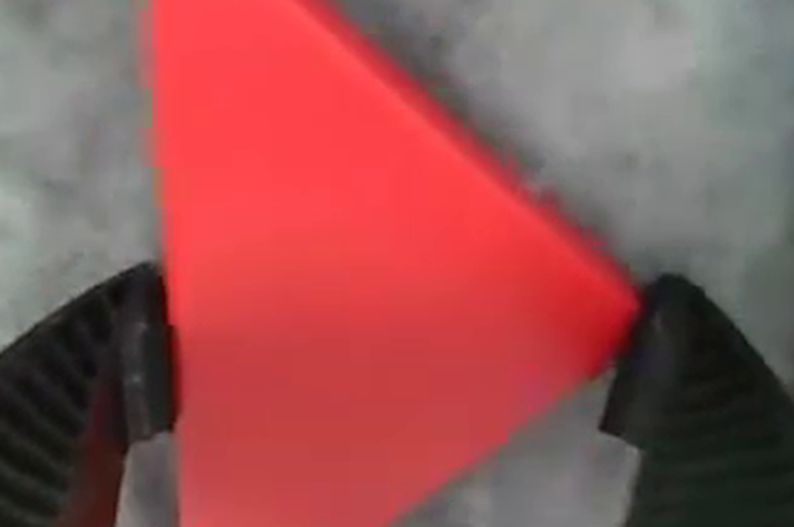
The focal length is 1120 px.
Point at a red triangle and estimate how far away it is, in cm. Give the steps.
Pixel: (378, 311)
Edge pixels: (164, 258), (572, 231)
Apparent size = sqrt((572 - 164)**2 + (258 - 231)**2) = 409 px
Physical size ~ 4.1 cm
Distance from the camera = focal length * physical size / apparent size = 1120 * 4.1 / 409 = 11.2 cm
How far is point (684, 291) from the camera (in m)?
0.116
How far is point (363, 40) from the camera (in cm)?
10.7
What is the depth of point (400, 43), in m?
0.112
